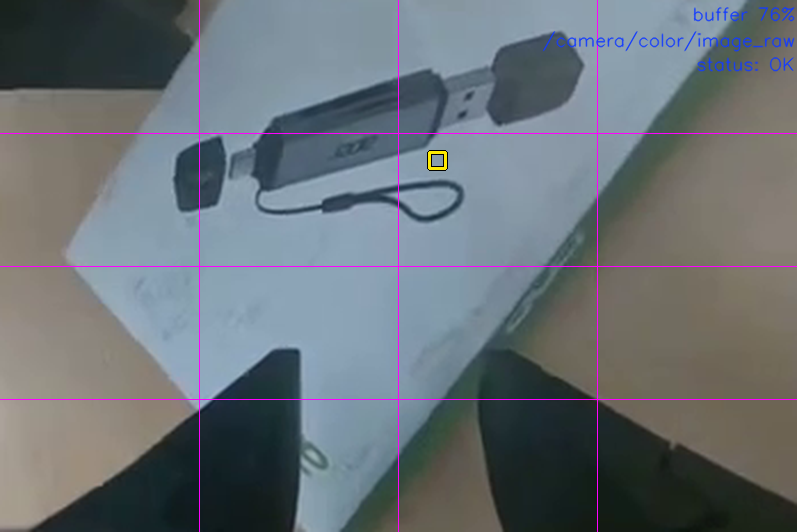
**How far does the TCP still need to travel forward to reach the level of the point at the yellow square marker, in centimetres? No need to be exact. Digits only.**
3

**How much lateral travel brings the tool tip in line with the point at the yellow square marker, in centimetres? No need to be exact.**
right: 1

